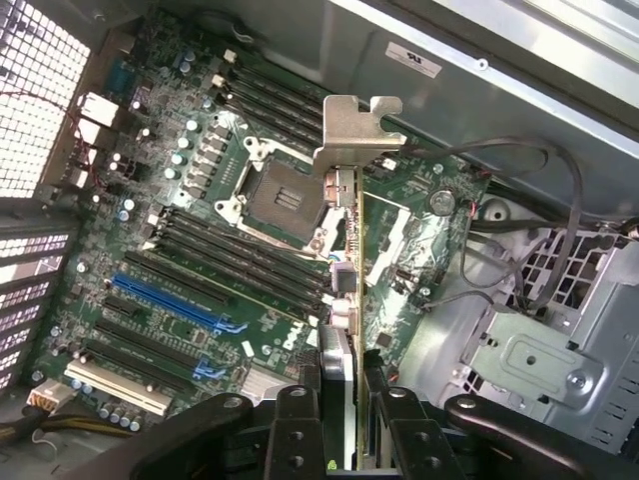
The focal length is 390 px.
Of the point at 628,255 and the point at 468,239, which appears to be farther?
the point at 468,239

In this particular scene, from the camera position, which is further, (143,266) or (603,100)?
(143,266)

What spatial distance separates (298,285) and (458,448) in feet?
0.756

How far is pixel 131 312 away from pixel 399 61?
0.268 m

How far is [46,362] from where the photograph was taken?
32.5cm

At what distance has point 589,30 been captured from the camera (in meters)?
0.344

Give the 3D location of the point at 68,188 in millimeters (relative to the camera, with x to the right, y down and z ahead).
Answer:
(-193, -44, 300)

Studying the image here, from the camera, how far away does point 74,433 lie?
30.8 cm

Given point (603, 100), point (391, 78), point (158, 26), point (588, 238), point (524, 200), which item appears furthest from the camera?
point (524, 200)

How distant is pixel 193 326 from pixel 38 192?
0.151 meters

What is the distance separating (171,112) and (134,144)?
3.9cm

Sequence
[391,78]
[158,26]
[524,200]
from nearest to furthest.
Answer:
1. [391,78]
2. [158,26]
3. [524,200]

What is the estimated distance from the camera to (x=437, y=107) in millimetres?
251

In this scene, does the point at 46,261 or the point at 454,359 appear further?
the point at 454,359

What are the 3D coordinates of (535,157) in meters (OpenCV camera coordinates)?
(0.136, -0.055, 0.245)

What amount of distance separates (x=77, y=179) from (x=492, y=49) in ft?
0.957

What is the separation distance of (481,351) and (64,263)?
323 mm

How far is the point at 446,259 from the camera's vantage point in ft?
1.074

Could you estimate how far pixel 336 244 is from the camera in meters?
0.316

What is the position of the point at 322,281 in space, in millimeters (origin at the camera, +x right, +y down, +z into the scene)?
(4, 30, 319)

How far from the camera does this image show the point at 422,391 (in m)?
0.354

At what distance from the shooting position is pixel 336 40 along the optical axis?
227 millimetres

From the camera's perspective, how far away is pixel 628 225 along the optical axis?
287 mm
